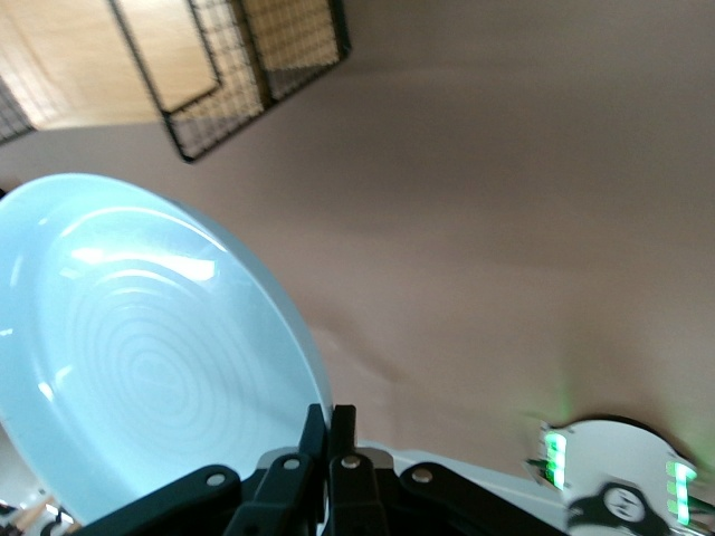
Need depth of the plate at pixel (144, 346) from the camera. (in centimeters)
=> Depth: 18.7cm.
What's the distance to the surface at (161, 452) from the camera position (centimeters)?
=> The camera is 20.9cm from the surface at (161, 452).
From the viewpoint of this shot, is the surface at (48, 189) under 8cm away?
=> No
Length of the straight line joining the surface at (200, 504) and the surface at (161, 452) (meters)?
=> ~0.129m
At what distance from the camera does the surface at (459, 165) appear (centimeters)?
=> Somewhere near 45.7cm.
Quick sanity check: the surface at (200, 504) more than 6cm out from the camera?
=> Yes
